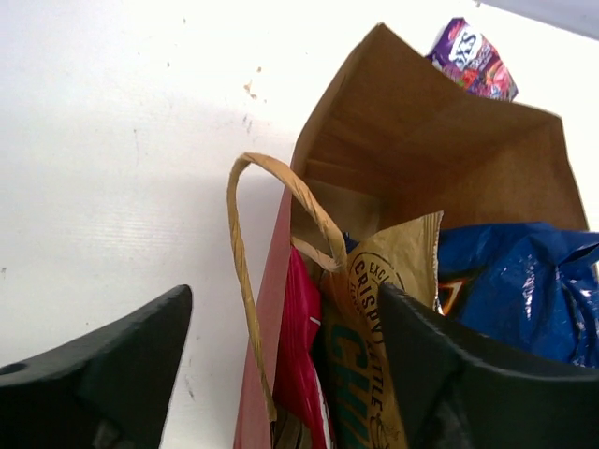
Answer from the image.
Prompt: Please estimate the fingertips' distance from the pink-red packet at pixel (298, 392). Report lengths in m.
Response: 0.085m.

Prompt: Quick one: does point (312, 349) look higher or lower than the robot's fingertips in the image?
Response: Lower.

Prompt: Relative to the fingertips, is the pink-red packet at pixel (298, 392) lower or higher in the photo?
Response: Lower.

